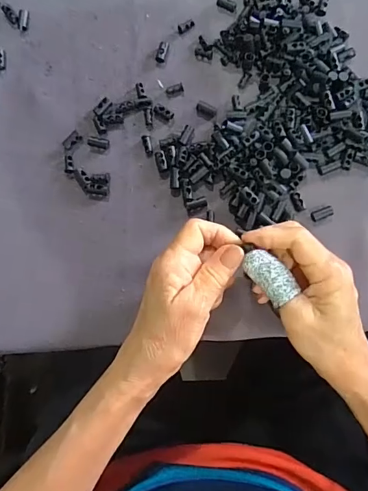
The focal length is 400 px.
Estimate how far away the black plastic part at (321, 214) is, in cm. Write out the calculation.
Edges: (310, 218), (333, 208)
Physical span ~ 2.1 cm
Apparent span = sqrt((333 - 310)**2 + (218 - 208)**2) = 25 px
Distance from the camera = focal length * physical span / apparent span = 400 * 2.1 / 25 = 33.6 cm
